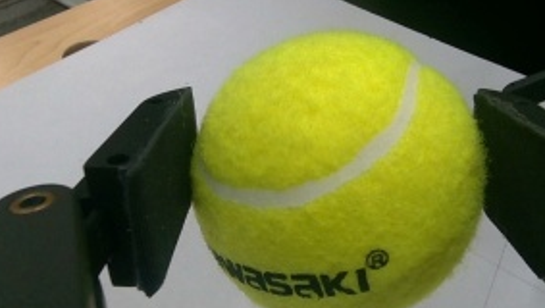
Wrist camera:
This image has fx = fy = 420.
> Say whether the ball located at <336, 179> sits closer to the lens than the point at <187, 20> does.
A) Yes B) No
A)
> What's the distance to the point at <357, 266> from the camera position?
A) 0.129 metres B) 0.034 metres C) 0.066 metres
C)
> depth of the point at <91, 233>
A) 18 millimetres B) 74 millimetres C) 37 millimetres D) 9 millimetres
B)
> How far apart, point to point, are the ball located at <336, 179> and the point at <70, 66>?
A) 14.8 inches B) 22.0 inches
A)
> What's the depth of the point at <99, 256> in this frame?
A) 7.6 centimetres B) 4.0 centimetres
A)
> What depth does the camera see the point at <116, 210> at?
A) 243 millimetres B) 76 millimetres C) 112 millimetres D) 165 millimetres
B)
